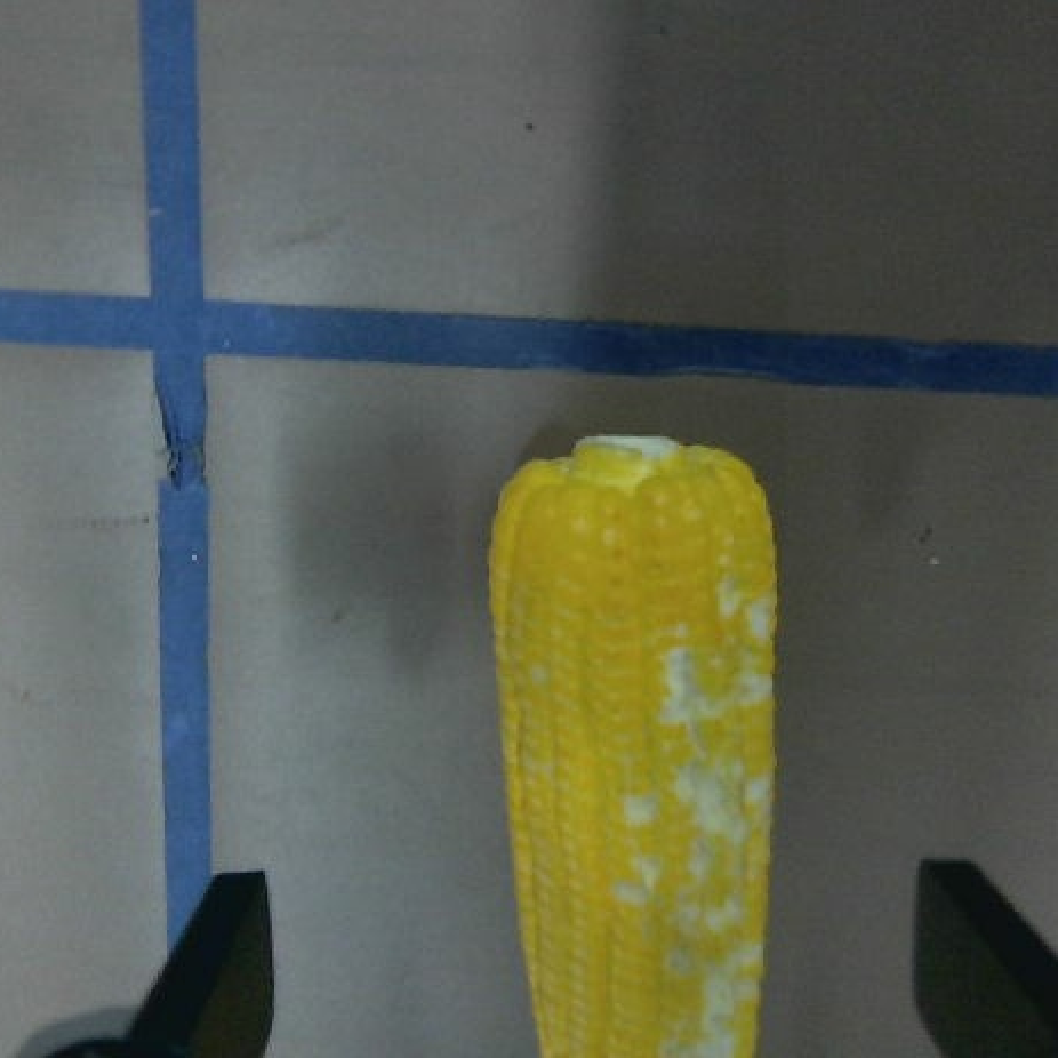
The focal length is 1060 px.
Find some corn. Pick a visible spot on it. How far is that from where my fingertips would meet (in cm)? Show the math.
Where the fingertips would meet: pixel (584, 892), depth ≈ 16.0 cm
Corn: pixel (629, 544), depth ≈ 16.1 cm
Forward = object depth - fingertip depth = 16.1 - 16.0 = 0.1 cm
Right of the fingertips ≈ 0.7 cm
Down from the fingertips ≈ -5.3 cm
Distance = sqrt(forward^2 + right^2 + down^2) = sqrt(0.1^2 + 0.7^2 + (-5.3)^2) = 5.3 cm
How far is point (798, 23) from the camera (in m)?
0.171
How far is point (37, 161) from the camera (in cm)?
17.1
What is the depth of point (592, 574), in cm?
16.1
